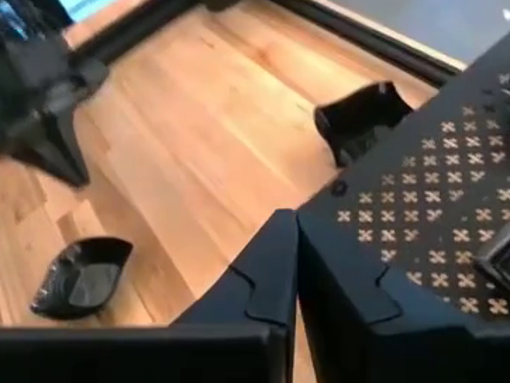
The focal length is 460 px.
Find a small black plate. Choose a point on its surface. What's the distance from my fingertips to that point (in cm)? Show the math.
Where the fingertips would meet: at (301, 227), depth: about 10.9 cm
Small black plate: at (76, 289), depth: about 43.4 cm
Ahead = object depth - fingertip depth = 43.4 - 10.9 = 32.5 cm
Right of the fingertips: about -18.2 cm
Down from the fingertips: about 11.5 cm
Straight-line distance = sqrt(ahead^2 + right^2 + down^2) = sqrt(32.5^2 + (-18.2)^2 + 11.5^2) = 39.0 cm
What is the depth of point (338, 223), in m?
0.240
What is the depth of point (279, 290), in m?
0.066
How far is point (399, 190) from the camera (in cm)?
24.0
